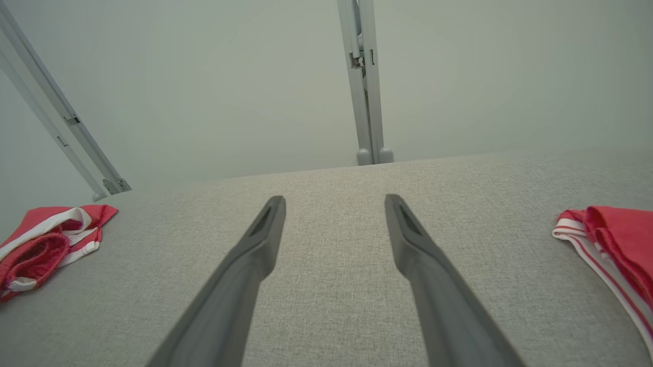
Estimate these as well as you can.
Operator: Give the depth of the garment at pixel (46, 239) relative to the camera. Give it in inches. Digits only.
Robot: 12.8
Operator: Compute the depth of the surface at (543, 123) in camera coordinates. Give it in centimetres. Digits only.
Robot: 60.9
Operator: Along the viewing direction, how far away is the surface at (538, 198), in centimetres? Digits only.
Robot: 26.9
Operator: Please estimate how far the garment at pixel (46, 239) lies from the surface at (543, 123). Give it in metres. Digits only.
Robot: 0.994
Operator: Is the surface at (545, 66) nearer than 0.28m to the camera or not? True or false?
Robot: false
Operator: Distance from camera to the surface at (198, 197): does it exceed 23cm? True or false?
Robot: true
